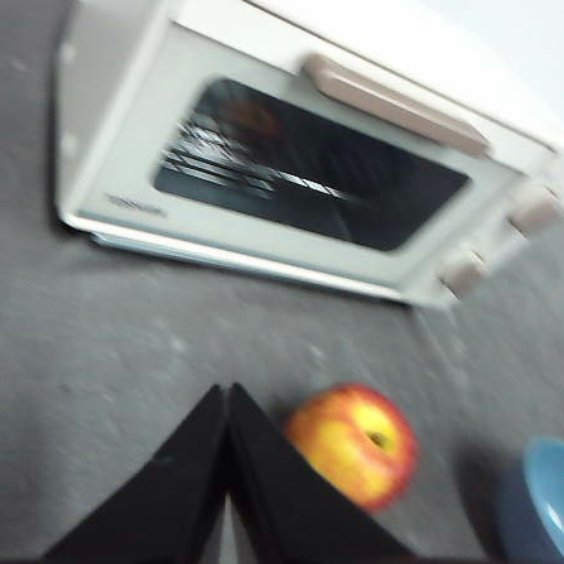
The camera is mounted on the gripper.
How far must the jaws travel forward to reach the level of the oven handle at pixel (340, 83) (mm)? 207 millimetres
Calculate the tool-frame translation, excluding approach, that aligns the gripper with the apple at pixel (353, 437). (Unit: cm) 7.0 centimetres to the right / 13.4 centimetres down
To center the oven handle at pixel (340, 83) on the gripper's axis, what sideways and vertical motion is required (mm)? 57 millimetres to the right / 53 millimetres up
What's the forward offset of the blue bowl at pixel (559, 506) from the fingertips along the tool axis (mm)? 243 millimetres
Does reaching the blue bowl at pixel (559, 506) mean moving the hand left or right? right
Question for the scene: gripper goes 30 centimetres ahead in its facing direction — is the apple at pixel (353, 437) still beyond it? nope
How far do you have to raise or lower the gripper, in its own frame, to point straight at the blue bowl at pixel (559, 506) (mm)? 261 millimetres down
